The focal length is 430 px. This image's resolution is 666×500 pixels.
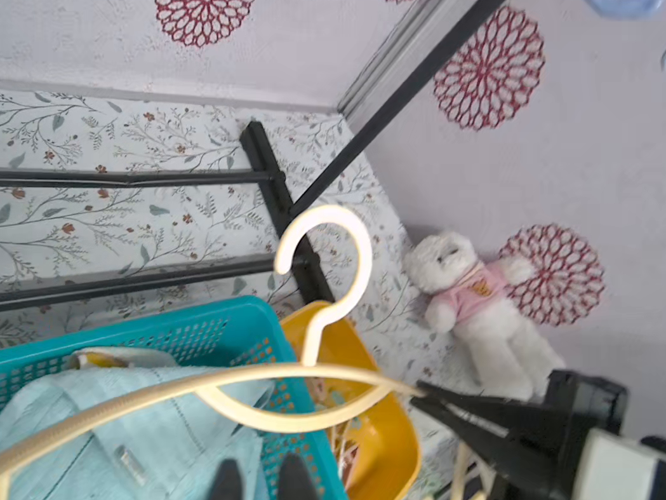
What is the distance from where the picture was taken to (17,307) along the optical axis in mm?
425

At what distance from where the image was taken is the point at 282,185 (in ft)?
2.402

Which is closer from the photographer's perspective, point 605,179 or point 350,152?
point 350,152

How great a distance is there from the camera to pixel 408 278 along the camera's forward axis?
845mm

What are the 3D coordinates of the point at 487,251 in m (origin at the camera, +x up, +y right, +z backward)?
(-0.001, 0.301, -0.919)

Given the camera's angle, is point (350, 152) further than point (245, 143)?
No

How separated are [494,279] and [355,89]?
0.467 m

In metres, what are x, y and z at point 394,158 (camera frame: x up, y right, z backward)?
(0.209, 0.138, -1.063)

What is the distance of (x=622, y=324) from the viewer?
0.772 metres

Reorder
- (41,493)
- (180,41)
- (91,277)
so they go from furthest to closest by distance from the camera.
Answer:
(180,41)
(91,277)
(41,493)

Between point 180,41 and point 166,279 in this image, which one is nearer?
point 166,279

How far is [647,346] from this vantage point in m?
0.753

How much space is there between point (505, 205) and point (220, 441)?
70.2cm

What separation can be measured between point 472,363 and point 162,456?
62.3 cm

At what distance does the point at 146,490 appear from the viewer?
13.41 inches

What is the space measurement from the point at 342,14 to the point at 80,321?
0.642 meters

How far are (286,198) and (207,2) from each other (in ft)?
1.034

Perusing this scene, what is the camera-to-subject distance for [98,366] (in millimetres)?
353

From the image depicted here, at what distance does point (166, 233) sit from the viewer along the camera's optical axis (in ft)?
1.912

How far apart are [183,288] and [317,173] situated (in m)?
0.381

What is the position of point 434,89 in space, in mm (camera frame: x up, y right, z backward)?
(331, 213, -972)

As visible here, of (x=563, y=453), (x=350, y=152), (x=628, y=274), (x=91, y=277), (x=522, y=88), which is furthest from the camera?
(x=522, y=88)

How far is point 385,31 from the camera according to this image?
0.845m
